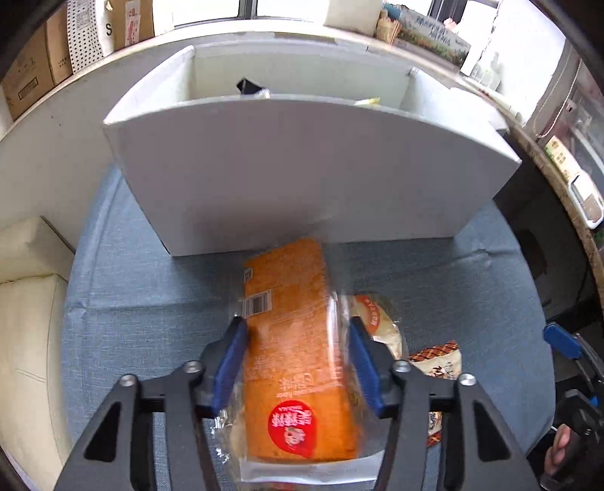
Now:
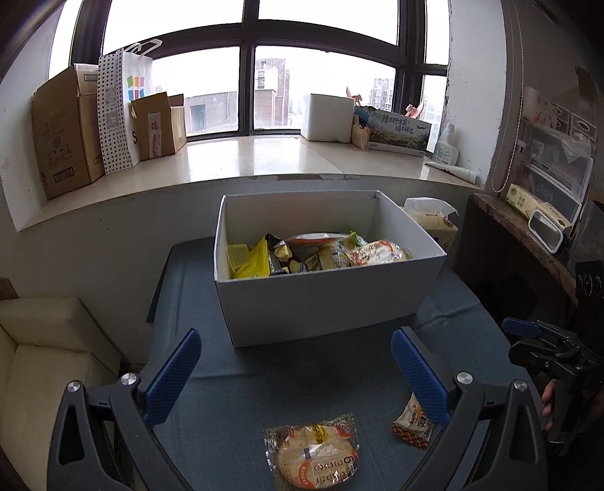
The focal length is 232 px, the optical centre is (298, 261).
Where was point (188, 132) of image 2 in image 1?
[177, 21]
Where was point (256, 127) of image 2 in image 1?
[260, 13]
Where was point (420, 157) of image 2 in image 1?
[454, 72]
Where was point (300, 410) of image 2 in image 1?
hidden
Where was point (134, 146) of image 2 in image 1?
[108, 38]
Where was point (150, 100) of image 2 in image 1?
out of view
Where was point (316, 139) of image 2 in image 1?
[332, 25]
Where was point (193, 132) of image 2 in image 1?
[183, 21]
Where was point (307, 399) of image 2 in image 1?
hidden
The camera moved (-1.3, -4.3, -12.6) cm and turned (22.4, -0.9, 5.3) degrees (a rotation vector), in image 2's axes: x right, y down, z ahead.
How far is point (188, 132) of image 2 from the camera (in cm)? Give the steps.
In image 1: (177, 21)
Lens distortion: too large to triangulate
Depth by eye: about 77.2 cm
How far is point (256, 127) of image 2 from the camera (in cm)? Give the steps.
In image 1: (260, 13)
Lens distortion: too large to triangulate
Depth by eye: about 84.4 cm
